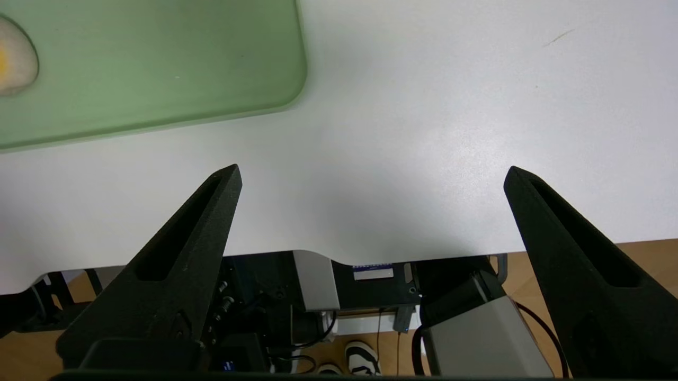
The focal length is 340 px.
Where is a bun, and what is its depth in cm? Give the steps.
Position in the image: (16, 63)
Opposite edges: (19, 26), (19, 91)
Apparent span = 91 − 26 = 65 px
Physical span ≈ 5.6 cm
Depth = focal length × physical span ÷ apparent span = 340 × 5.6 ÷ 65 = 29.3 cm
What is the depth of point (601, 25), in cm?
26.3
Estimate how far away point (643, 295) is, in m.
0.07
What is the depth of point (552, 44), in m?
0.27
